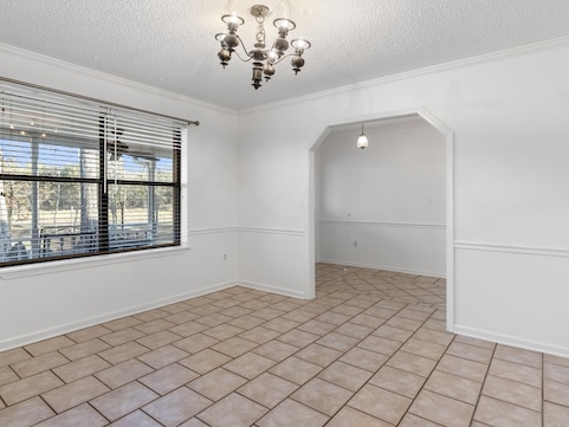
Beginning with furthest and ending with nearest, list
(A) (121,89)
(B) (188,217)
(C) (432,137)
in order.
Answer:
(C) (432,137) > (B) (188,217) > (A) (121,89)

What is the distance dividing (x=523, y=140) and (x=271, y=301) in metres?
3.23

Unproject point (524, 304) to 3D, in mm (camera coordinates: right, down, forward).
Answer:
(2107, 794, 3178)

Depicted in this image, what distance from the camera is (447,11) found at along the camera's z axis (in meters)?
2.46

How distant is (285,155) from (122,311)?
2741 mm

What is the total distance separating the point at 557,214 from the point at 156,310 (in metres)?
4.13

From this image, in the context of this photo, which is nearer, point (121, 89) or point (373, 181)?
point (121, 89)

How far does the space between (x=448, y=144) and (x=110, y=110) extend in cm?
357

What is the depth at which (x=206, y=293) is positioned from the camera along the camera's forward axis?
16.0ft

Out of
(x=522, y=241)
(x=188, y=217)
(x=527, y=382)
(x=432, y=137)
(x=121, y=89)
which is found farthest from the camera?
(x=432, y=137)

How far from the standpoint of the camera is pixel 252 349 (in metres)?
3.15

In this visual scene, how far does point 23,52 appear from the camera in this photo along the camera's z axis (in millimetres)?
3074

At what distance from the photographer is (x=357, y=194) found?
266 inches

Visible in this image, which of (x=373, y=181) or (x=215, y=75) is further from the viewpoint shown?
(x=373, y=181)

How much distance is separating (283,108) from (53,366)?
3753 mm

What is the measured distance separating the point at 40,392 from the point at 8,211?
1.64 metres

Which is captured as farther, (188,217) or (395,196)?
(395,196)

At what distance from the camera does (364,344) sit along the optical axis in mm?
3272

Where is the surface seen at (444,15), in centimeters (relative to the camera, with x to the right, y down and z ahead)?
(115, -143, 252)

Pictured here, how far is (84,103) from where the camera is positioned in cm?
358

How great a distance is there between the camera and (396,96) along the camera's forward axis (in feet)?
12.5

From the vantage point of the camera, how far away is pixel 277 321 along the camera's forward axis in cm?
386

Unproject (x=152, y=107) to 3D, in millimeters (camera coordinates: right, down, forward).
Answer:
(-1589, -1281, 4184)
